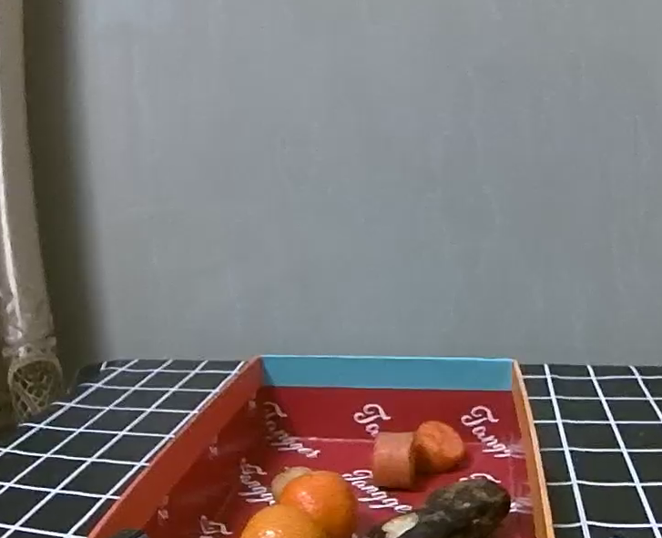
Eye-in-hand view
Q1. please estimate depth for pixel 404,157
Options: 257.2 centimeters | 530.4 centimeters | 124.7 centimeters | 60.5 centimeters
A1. 60.5 centimeters

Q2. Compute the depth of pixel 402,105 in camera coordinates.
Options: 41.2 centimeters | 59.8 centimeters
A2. 59.8 centimeters

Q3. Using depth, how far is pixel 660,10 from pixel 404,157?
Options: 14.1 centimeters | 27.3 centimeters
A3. 27.3 centimeters

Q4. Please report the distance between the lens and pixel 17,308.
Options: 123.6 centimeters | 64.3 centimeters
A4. 64.3 centimeters

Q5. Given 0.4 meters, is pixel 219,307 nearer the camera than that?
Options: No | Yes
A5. No

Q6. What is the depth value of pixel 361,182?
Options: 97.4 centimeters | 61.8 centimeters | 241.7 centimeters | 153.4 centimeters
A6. 61.8 centimeters

